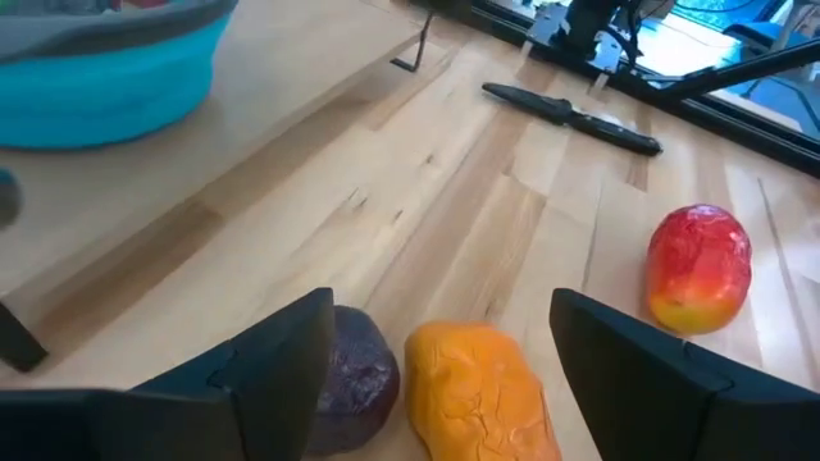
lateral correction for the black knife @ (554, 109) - right
